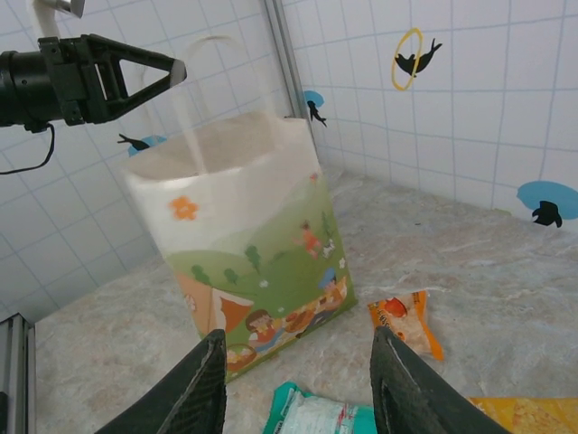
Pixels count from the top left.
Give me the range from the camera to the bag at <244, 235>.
0.324 meters
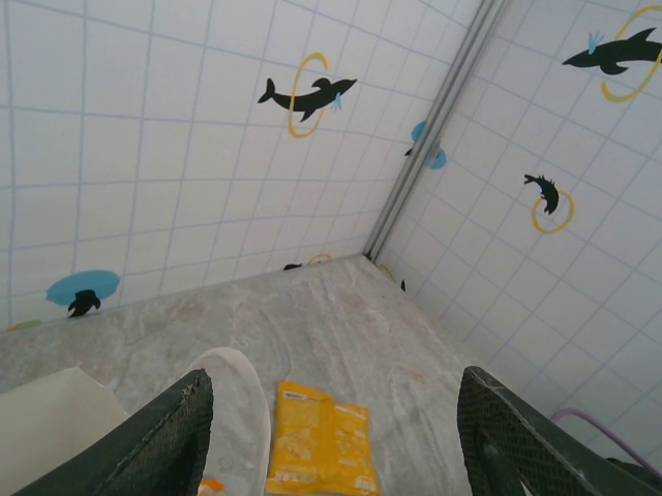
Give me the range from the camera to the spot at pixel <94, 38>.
0.392 meters
